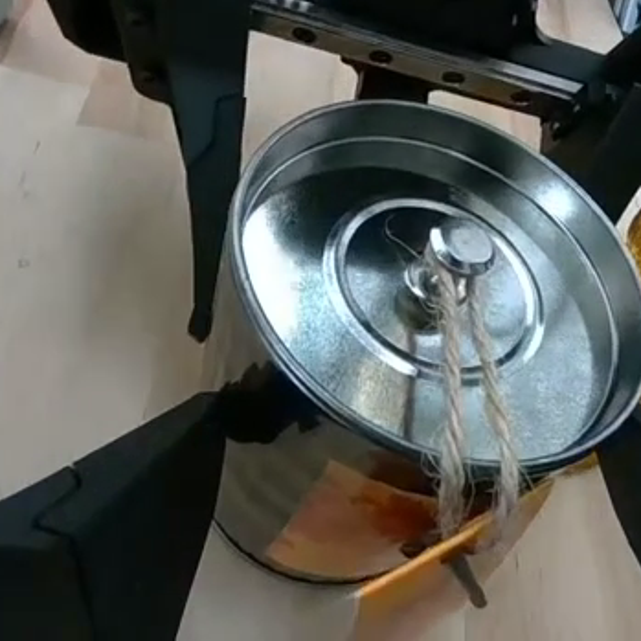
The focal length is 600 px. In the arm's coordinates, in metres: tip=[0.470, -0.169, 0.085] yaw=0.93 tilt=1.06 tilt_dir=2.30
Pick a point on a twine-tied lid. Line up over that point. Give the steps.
Twine-tied lid: at (430, 292)
Going straight down, the gripper lands at: (416, 418)
Error right in the picture ≈ -0.003 m
Error up in the picture ≈ 0.016 m
Picture right, in the arm's axes = (cos(yaw), sin(yaw)) = (cos(0.93), sin(0.93)) = (0.598, 0.802)
Picture up, in the arm's axes = (-sin(yaw), cos(yaw)) = (-0.802, 0.598)
Move = error right × picture right + error up × picture up = -0.003 × (0.598, 0.802) + 0.016 × (-0.802, 0.598) = (-0.015, 0.007) m
Target = tip + move = (0.470, -0.169) + (-0.015, 0.007) = (0.455, -0.162) m
Length of the move = √((-0.015)² + 0.007²) = 0.017 m
Lined up already (within 0.02 m)? 0.017 < 0.02, so yes
